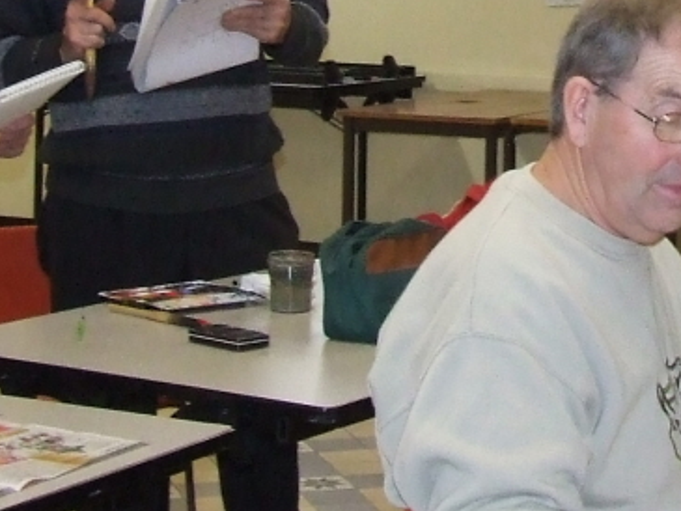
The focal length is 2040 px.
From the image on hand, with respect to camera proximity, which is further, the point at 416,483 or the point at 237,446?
the point at 237,446

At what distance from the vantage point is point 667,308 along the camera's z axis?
1.96 meters

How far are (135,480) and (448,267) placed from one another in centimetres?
85

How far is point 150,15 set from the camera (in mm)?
3358

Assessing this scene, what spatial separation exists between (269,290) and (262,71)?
1.54 feet

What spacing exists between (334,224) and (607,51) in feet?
19.7

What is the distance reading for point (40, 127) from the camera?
7.09 meters

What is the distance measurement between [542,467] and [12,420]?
1.18 m

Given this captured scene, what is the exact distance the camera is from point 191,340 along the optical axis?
10.7 ft

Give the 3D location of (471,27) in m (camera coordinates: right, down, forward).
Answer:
(0.48, -0.85, 7.57)

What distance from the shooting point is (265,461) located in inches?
147

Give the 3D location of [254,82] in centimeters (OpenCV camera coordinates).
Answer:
(-16, -32, 380)

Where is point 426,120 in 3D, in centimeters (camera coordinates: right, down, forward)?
(28, -45, 677)

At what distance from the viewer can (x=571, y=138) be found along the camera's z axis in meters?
1.85

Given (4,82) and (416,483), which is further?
(4,82)

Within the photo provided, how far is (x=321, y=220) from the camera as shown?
794 centimetres

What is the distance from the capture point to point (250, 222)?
382cm

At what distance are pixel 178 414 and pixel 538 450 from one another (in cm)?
175

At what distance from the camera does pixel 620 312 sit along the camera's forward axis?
6.03ft

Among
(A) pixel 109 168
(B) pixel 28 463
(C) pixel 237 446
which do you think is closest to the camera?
(B) pixel 28 463

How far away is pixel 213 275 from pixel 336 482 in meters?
1.43

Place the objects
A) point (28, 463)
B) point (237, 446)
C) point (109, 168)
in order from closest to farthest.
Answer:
point (28, 463) → point (237, 446) → point (109, 168)

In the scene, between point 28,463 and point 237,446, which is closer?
point 28,463
